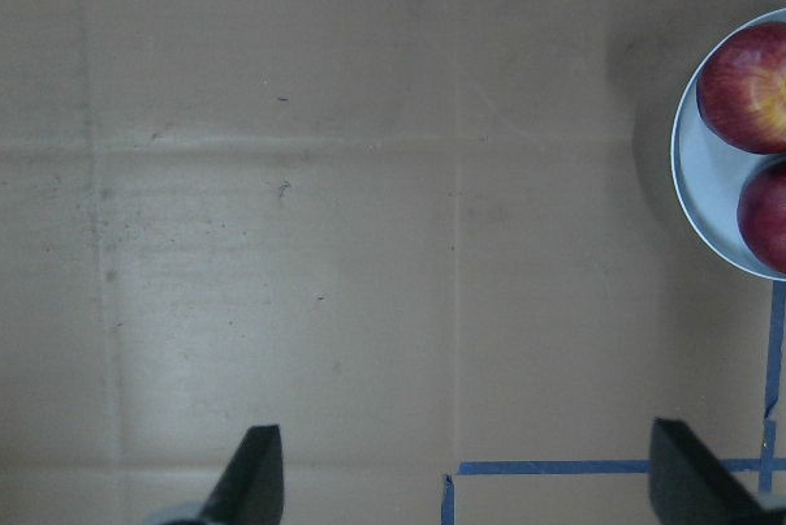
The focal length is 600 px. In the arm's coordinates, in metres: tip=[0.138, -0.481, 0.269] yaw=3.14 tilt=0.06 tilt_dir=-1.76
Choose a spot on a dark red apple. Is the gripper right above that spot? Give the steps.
Dark red apple: at (763, 87)
Going straight down, the gripper lands at: (434, 284)
Offset right in the image ≈ 0.192 m
Offset up in the image ≈ 0.120 m
Image right, in the arm's axes = (cos(yaw), sin(yaw)) = (cos(3.14), sin(3.14)) = (-1.000, 0.002)
Image up, in the arm's axes = (-sin(yaw), cos(yaw)) = (-0.002, -1.000)
Move = offset right × image right + offset up × image up = 0.192 × (-1.000, 0.002) + 0.120 × (-0.002, -1.000) = (-0.192, -0.120) m
Target = tip + move = (0.138, -0.481) + (-0.192, -0.120) = (-0.054, -0.601) m
Length of the move = √((-0.192)² + (-0.120)²) = 0.226 m
Lined up (within 0.02 m)? 0.226 ≥ 0.02, so no
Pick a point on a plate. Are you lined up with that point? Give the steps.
Plate: at (711, 170)
Going straight down, the gripper lands at: (434, 284)
Offset right in the image ≈ 0.192 m
Offset up in the image ≈ 0.075 m
Image right, in the arm's axes = (cos(yaw), sin(yaw)) = (cos(3.14), sin(3.14)) = (-1.000, 0.002)
Image up, in the arm's axes = (-sin(yaw), cos(yaw)) = (-0.002, -1.000)
Move = offset right × image right + offset up × image up = 0.192 × (-1.000, 0.002) + 0.075 × (-0.002, -1.000) = (-0.192, -0.075) m
Target = tip + move = (0.138, -0.481) + (-0.192, -0.075) = (-0.054, -0.556) m
Length of the move = √((-0.192)² + (-0.075)²) = 0.206 m
Lined up (within 0.02 m)? 0.206 ≥ 0.02, so no
